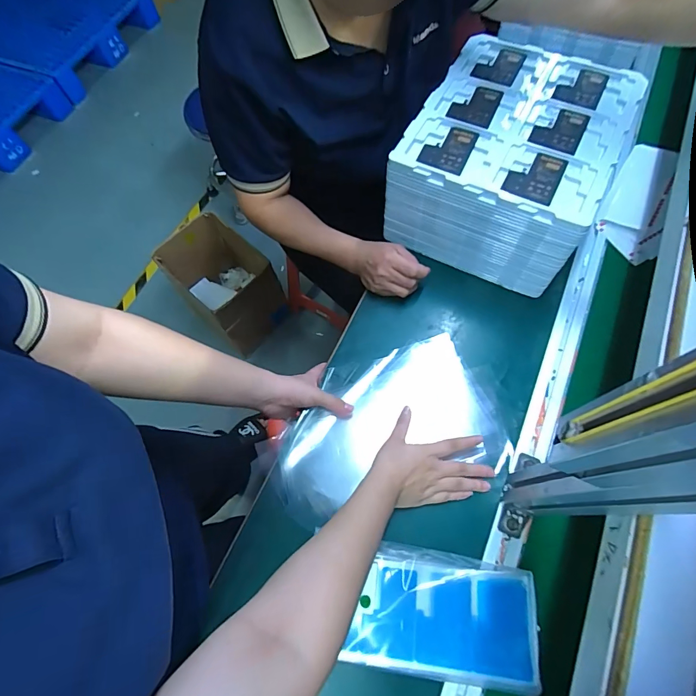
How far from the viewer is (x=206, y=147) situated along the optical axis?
64.30 inches

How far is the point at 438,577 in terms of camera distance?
452mm

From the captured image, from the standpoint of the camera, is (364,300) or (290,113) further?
(364,300)

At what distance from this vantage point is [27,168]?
5.640 feet

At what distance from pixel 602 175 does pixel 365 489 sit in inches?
20.00

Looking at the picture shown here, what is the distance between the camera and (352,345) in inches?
24.63

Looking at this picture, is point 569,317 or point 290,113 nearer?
point 290,113

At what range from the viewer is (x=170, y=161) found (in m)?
1.730

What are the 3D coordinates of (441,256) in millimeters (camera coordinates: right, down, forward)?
(160, -156, 662)

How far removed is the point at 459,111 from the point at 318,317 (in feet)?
2.705

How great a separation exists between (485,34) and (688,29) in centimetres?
29.5

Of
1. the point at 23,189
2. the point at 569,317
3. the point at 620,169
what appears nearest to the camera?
the point at 569,317

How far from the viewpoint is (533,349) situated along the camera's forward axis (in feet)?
1.935

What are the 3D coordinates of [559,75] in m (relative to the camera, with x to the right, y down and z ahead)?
(0.324, -0.418, 0.595)

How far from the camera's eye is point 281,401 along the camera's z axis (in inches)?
20.06

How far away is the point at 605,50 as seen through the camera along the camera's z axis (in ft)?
2.537

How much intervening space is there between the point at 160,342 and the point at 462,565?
421 millimetres

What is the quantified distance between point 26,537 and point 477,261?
0.617 meters

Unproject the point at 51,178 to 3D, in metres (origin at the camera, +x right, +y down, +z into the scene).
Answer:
(-1.336, -0.767, 1.749)

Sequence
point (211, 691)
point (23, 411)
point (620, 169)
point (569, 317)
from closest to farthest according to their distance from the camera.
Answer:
point (23, 411) → point (211, 691) → point (569, 317) → point (620, 169)

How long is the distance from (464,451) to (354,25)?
0.609m

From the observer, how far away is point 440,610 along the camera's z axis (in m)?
0.442

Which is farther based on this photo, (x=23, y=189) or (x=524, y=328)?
(x=23, y=189)
